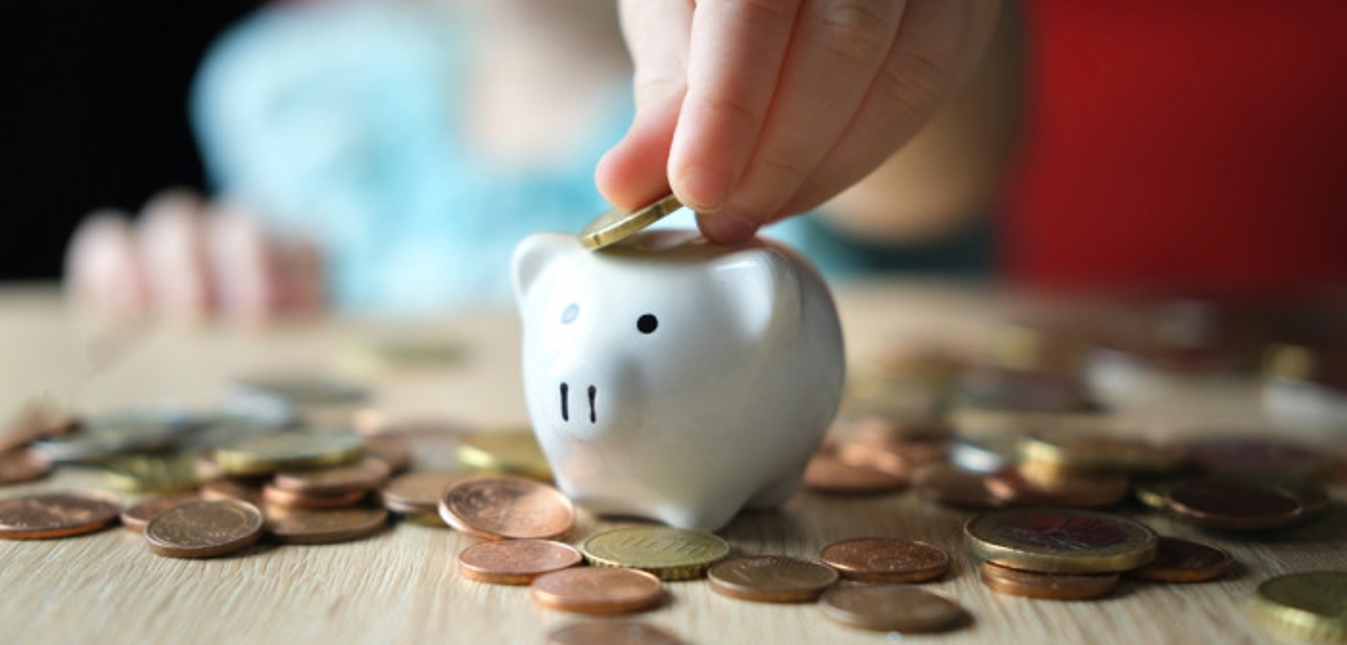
Say how far the piggy bank near [676, 373] is from the copper coin near [891, 609]. Give it in centimetres. Just the number.
4.6
How far away does the coin near [1060, 540] sit from the point where this was shot? Give it in centimetres. Just the number.
25.4
How far back from the lens is the surface at [739, 47]? Give it in centimetres. Just the number.
25.3
What's the depth of the surface at [791, 434] in this frame? Give it in centimetres. Just the number.
26.9
From the camera, how far is the copper coin near [891, 609]? Give it in centimetres. Just the number.
23.4
Can you tell how far the piggy bank near [676, 373] is from the camera? Give it in centimetres. Just the number.
26.1
Please tell me the depth of the surface at [653, 478] as seen from the camera. Give it in centimetres. Just the number.
26.7
distance from camera to the surface at [764, 319]? Give it in centimetres. Just the number.
26.2
